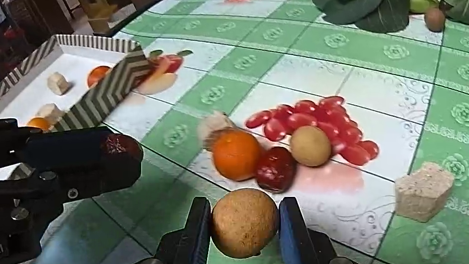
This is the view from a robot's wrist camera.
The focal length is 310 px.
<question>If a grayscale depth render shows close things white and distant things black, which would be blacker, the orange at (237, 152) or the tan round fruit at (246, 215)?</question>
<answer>The orange</answer>
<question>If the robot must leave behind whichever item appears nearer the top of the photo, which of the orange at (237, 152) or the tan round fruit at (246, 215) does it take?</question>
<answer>The tan round fruit</answer>
